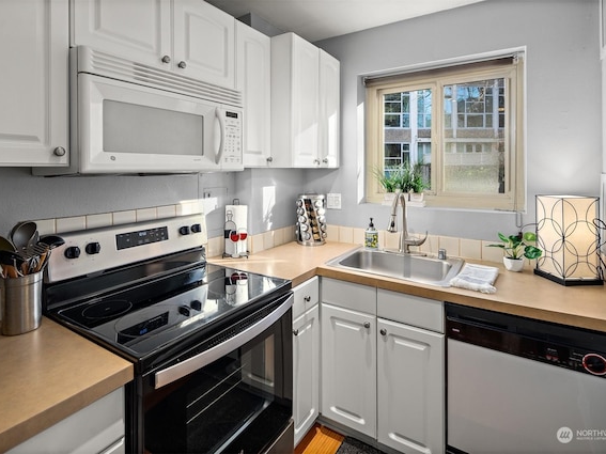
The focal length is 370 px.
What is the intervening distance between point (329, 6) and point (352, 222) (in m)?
1.33

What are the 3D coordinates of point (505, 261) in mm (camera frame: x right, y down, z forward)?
(1048, 178, 1966)

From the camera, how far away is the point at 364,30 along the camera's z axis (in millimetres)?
2476

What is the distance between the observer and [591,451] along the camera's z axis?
136 centimetres

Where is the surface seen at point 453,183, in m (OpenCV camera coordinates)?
(0.96, -0.28, 2.41)

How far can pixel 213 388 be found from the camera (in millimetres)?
1257

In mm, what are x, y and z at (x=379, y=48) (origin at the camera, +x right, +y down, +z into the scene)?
(498, -1160, 2437)

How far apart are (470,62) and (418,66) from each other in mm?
297

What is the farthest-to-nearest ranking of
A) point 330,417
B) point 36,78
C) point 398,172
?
point 398,172 → point 330,417 → point 36,78

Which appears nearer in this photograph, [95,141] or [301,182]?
[95,141]

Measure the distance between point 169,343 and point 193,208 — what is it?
1.04 m

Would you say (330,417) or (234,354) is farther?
(330,417)

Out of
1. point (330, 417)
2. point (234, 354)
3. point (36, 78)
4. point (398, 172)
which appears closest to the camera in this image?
point (36, 78)

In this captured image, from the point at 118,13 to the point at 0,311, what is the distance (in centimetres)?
109

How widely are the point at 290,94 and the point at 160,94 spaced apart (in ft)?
2.90

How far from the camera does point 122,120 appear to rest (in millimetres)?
1255

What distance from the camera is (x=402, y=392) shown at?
1.76 metres

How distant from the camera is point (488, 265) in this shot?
2.07 metres

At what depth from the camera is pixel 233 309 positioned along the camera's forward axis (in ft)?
4.40

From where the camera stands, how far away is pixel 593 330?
4.39 feet

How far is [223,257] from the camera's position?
2151mm

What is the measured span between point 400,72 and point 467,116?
1.71ft

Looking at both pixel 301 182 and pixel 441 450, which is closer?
pixel 441 450
